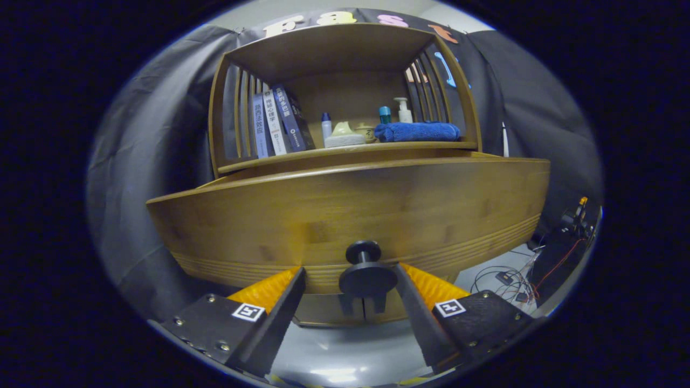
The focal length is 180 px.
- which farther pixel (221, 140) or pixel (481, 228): pixel (221, 140)
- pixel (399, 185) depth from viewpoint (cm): 12
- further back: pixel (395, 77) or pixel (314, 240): pixel (395, 77)
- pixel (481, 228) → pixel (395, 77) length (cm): 70
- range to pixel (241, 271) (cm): 14
